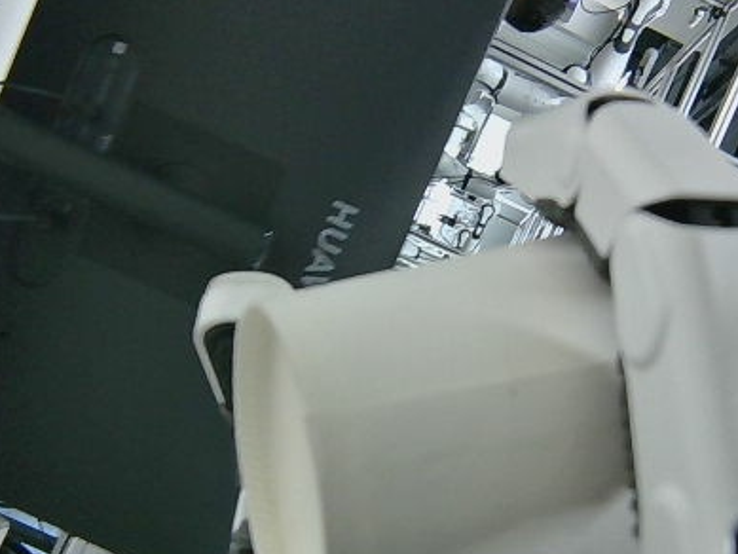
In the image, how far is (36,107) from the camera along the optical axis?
0.671m

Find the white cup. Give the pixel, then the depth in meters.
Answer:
(429, 460), 0.100 meters

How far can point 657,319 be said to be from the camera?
87mm

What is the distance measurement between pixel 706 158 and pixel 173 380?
590mm

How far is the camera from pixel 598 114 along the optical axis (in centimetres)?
11.5

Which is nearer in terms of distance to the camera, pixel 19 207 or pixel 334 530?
pixel 334 530

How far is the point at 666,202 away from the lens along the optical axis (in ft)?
0.316

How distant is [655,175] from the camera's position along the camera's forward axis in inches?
3.88

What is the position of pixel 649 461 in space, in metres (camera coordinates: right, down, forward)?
(0.028, 0.018, 0.086)

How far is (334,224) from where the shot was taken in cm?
64.6

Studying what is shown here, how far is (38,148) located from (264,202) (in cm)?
15.4

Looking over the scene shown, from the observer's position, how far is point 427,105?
25.48 inches

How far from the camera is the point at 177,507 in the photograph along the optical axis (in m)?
0.658

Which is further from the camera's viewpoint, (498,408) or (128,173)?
(128,173)

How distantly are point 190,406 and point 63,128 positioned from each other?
221 millimetres

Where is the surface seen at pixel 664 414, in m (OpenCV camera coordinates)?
(0.029, 0.013, 0.084)

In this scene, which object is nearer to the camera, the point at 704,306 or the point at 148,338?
the point at 704,306

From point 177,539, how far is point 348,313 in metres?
0.599
